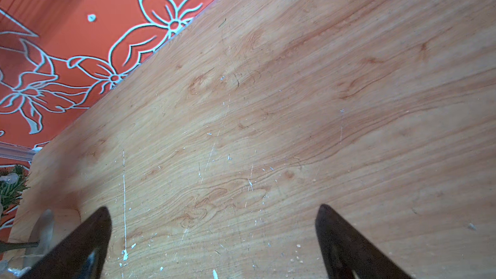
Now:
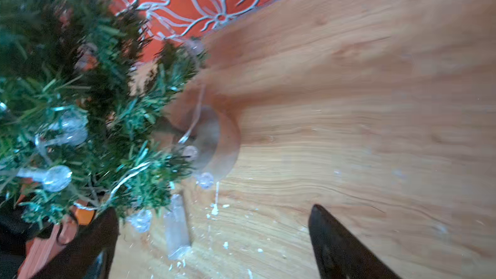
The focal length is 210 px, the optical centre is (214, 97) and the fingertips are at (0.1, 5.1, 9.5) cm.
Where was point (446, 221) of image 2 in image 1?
[251, 178]
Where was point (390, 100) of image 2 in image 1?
[219, 110]
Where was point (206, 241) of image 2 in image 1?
out of view
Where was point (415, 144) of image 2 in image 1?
[233, 135]
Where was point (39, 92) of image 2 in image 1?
out of view
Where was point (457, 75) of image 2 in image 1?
[244, 83]
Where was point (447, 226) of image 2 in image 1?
[252, 181]
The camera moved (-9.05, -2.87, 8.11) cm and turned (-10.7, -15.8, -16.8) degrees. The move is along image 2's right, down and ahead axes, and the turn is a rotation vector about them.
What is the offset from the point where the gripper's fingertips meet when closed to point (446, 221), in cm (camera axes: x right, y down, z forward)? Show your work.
Same point in image 1: (251, 178)
Lens distortion: small
Without the rotation = (251, 178) rotated by (10.7, 15.8, 16.8) degrees = (290, 156)
Shift in x = 290 − 446 = -156 px
Pixels from centre = 290 − 214 = 76 px
Depth = (focal length × move right − pixels from centre × move ahead) / shift = (210 × (-9.05) − 76 × 8.11) / (-156) = (-1900.5 − 616.36) / (-156) = -2516.86 / (-156) = 16.1 cm
Right of the camera ≈ 17.8 cm
Down from the camera ≈ 8.9 cm
Offset = (right, down, depth) − fingertips = (17.8, 8.9, 16.1) − (0.1, 5.1, 9.5) = (17.7, 3.8, 6.6) cm
If I closed now, would that point be between the fingertips? no
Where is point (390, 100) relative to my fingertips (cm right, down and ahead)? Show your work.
Same point in image 1: (219, 110)
Lens distortion: small
Without the rotation = (219, 110) rotated by (10.7, 15.8, 16.8) degrees = (280, 80)
Shift in x = 280 − 390 = -110 px
Pixels from centre = 280 − 214 = 66 px
Depth = (focal length × move right − pixels from centre × move ahead) / shift = (210 × (-9.05) − 66 × 8.11) / (-110) = (-1900.5 − 535.26) / (-110) = -2435.76 / (-110) = 22.1 cm
Right of the camera = (x − centre x) × depth / focal length = (390 − 214) × 22.1 / 210 = 18.5 cm
Down from the camera = (y − centre y) × depth / focal length = (100 − 97) × 22.1 / 210 = 0.3 cm
Offset = (right, down, depth) − fingertips = (18.5, 0.3, 22.1) − (0.1, 5.1, 9.5) = (18.4, -4.8, 12.6) cm
If I closed now, would that point be between the fingertips? no
